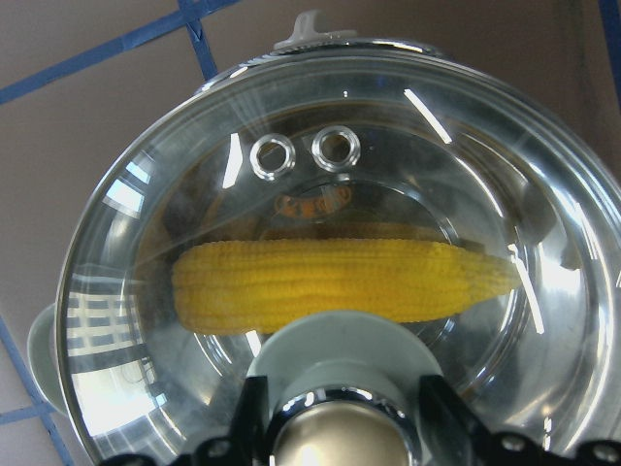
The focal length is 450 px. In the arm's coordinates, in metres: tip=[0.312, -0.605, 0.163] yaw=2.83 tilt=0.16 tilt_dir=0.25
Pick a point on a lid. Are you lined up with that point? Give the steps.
Lid: at (266, 172)
Going straight down, the gripper lands at: (361, 275)
Offset right in the picture ~ -0.042 m
Offset up in the picture ~ 0.078 m
Picture right, in the arm's axes = (cos(yaw), sin(yaw)) = (cos(2.83), sin(2.83)) = (-0.952, 0.307)
Picture up, in the arm's axes = (-sin(yaw), cos(yaw)) = (-0.307, -0.952)
Move = offset right * picture right + offset up * picture up = -0.042 * (-0.952, 0.307) + 0.078 * (-0.307, -0.952) = (0.016, -0.087) m
New position = tip + move = (0.312, -0.605) + (0.016, -0.087) = (0.328, -0.692) m
Length of the move = sqrt(0.016**2 + (-0.087)**2) = 0.088 m
Lined up (within 0.02 m)? 0.088 >= 0.02, so no
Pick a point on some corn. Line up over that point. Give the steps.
Corn: at (236, 286)
Going straight down, the gripper lands at: (361, 275)
Offset right in the picture ~ -0.060 m
Offset up in the picture ~ 0.021 m (measured in the arm's xy plane; from this camera angle, the point appears below the landing spot)
Picture right, in the arm's axes = (cos(yaw), sin(yaw)) = (cos(2.83), sin(2.83)) = (-0.952, 0.307)
Picture up, in the arm's axes = (-sin(yaw), cos(yaw)) = (-0.307, -0.952)
Move = offset right * picture right + offset up * picture up = -0.060 * (-0.952, 0.307) + 0.021 * (-0.307, -0.952) = (0.051, -0.038) m
New position = tip + move = (0.312, -0.605) + (0.051, -0.038) = (0.363, -0.643) m
Length of the move = sqrt(0.051**2 + (-0.038)**2) = 0.064 m
Lined up already (within 0.02 m)? 0.064 >= 0.02, so no
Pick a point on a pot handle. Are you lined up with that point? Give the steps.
Pot handle: at (44, 371)
Going straight down, the gripper lands at: (361, 275)
Offset right in the picture ~ -0.155 m
Offset up in the picture ~ -0.019 m
Picture right, in the arm's axes = (cos(yaw), sin(yaw)) = (cos(2.83), sin(2.83)) = (-0.952, 0.307)
Picture up, in the arm's axes = (-sin(yaw), cos(yaw)) = (-0.307, -0.952)
Move = offset right * picture right + offset up * picture up = -0.155 * (-0.952, 0.307) + (-0.019) * (-0.307, -0.952) = (0.153, -0.029) m
New position = tip + move = (0.312, -0.605) + (0.153, -0.029) = (0.465, -0.634) m
Length of the move = sqrt(0.153**2 + (-0.029)**2) = 0.156 m
Lined up (within 0.02 m)? 0.156 >= 0.02, so no
